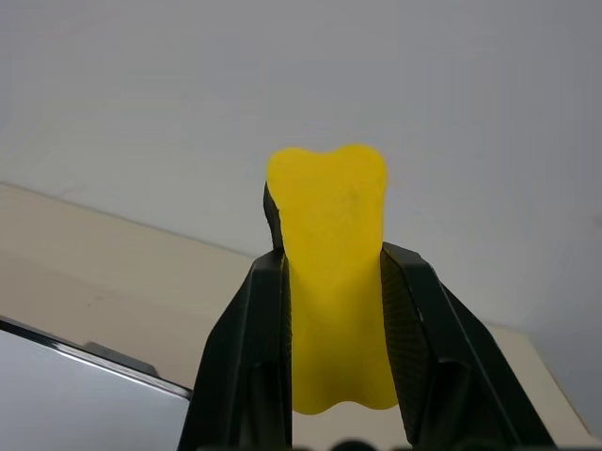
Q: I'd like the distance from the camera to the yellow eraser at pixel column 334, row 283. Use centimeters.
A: roughly 9.4 centimeters
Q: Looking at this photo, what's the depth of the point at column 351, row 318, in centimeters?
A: roughly 9.3 centimeters
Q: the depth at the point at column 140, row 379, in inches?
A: roughly 9.4 inches
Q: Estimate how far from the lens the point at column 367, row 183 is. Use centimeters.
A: roughly 9.8 centimeters
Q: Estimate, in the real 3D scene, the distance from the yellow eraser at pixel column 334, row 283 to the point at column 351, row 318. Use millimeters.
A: roughly 10 millimeters
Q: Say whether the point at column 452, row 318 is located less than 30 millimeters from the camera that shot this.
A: no
